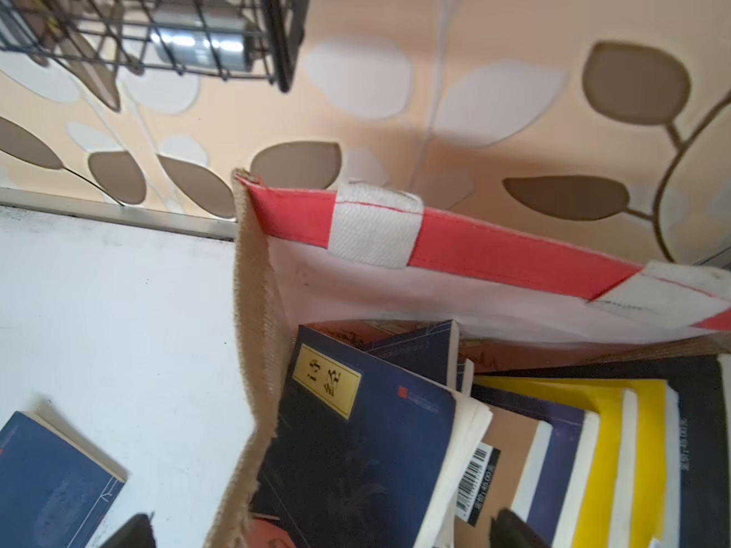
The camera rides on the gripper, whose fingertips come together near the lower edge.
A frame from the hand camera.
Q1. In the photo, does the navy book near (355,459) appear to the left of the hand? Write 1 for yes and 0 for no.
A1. 0

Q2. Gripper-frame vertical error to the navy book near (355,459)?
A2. Down by 99 mm.

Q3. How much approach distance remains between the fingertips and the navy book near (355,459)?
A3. About 124 mm.

